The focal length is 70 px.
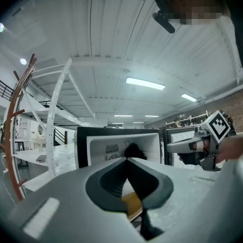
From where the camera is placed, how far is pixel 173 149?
0.167 meters

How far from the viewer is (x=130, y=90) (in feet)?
8.655

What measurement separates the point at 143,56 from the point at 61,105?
2108 mm

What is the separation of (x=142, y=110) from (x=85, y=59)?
4.141 m

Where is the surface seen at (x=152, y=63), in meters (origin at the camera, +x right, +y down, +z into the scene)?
(0.753, -1.463, 1.421)

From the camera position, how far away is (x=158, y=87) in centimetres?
179.3

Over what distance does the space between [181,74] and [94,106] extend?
13.700 ft

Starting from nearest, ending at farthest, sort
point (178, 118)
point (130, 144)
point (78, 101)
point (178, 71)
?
point (130, 144) → point (78, 101) → point (178, 71) → point (178, 118)

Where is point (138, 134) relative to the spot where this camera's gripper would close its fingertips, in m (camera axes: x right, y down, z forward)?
(0.055, -0.002, 0.166)

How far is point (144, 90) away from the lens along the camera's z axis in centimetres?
260.2

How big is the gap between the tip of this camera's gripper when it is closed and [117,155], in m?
0.352

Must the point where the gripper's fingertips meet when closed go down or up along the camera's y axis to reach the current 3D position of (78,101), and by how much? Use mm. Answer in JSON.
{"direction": "up", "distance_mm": 422}

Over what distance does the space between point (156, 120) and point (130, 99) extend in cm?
305.9

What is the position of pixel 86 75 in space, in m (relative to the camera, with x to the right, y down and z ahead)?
(-1.043, -1.353, 1.803)

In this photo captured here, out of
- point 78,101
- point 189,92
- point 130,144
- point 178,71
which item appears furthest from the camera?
point 189,92

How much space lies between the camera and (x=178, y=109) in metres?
3.850

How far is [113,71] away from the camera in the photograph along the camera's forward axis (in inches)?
68.23

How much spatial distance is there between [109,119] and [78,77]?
327.8cm

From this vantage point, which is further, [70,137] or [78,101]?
[70,137]

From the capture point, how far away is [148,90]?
2.582 metres

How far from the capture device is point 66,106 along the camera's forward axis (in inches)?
53.60

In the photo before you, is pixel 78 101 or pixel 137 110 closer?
pixel 78 101

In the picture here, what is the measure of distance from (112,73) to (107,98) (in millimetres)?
1455

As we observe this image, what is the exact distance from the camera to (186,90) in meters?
2.218

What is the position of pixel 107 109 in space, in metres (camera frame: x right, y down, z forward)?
(-0.906, -0.756, 4.390)

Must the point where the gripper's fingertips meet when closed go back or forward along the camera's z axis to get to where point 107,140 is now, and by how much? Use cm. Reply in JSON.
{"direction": "forward", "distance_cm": 29.9}

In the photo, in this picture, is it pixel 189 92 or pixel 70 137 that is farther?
pixel 70 137
